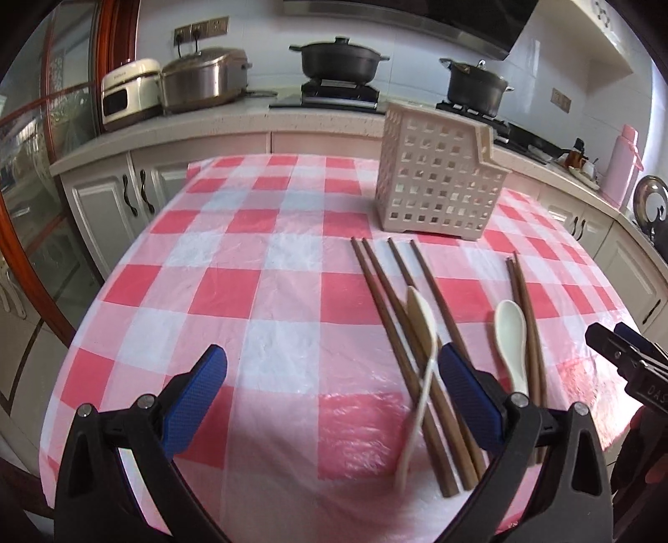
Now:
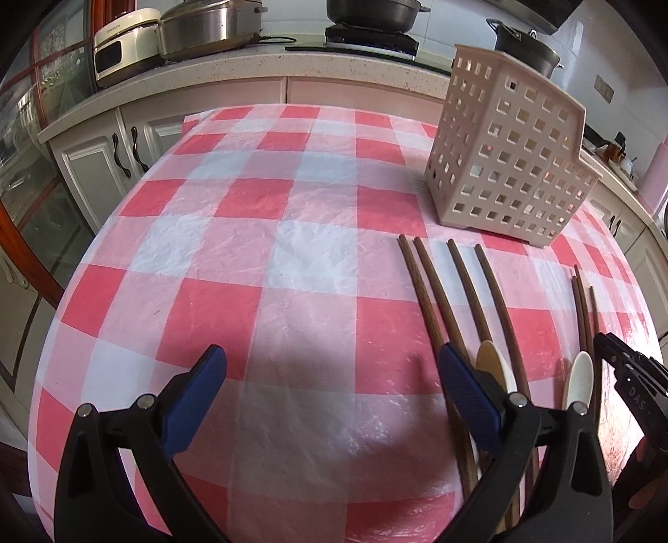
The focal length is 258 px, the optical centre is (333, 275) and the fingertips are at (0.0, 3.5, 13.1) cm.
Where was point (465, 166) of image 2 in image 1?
[391, 185]
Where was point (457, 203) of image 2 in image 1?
[392, 212]
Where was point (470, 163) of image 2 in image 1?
[394, 182]
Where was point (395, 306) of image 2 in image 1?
[347, 277]
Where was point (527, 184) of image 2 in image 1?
[443, 191]
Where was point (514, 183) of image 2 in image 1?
[431, 191]
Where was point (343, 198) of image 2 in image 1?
[314, 218]
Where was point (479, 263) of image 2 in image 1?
[412, 251]
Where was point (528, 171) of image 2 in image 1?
[440, 180]
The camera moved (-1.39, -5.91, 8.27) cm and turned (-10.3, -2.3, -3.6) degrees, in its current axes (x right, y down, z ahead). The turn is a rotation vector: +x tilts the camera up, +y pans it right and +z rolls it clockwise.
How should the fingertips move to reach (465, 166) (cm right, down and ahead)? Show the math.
In image 1: (391, 185)
Lens distortion: too large to triangulate
Depth ≈ 15.4 cm
Right of the camera ≈ 9.4 cm
Down from the camera ≈ -7.7 cm
Offset = (right, down, depth) - fingertips = (9.4, -7.7, 15.4) - (0.0, 3.5, 13.1) = (9.4, -11.2, 2.3) cm
Between the fingers? no
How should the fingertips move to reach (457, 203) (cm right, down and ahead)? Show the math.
In image 1: (392, 212)
Lens distortion: too large to triangulate
Depth ≈ 18.2 cm
Right of the camera ≈ 9.8 cm
Down from the camera ≈ -5.7 cm
Offset = (right, down, depth) - fingertips = (9.8, -5.7, 18.2) - (0.0, 3.5, 13.1) = (9.8, -9.2, 5.1) cm
Between the fingers? no
